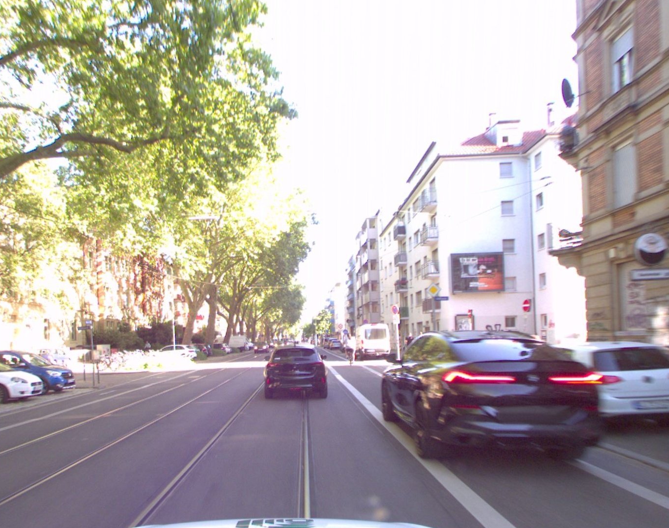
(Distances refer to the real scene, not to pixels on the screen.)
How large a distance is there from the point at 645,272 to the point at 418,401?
36.8 feet

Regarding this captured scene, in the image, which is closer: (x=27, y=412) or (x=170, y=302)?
(x=27, y=412)

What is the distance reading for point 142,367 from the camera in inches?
1137

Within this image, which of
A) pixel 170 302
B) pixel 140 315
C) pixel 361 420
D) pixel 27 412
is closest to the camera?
pixel 361 420

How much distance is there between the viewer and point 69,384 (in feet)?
54.7

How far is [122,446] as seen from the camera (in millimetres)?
6527

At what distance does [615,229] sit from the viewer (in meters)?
17.6

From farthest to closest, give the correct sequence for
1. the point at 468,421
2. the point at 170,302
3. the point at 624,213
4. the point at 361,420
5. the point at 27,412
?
the point at 170,302
the point at 624,213
the point at 27,412
the point at 361,420
the point at 468,421

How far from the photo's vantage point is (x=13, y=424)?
8.81m

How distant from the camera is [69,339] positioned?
4040cm

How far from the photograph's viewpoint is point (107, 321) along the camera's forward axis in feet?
158

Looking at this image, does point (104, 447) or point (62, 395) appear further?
point (62, 395)

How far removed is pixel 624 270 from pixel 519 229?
19.6 m

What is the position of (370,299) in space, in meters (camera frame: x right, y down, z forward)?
(4.32, 4.86, 64.46)

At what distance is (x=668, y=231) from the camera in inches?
595

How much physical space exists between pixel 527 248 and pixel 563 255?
1734 cm

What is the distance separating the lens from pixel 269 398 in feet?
39.4

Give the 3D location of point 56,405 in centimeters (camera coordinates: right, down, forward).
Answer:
(-811, 400, 1240)

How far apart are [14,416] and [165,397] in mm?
3878

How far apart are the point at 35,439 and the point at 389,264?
169 ft

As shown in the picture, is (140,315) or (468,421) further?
(140,315)

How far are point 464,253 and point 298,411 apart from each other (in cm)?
2733

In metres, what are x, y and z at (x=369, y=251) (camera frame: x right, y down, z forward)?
(4.09, -1.27, 65.30)
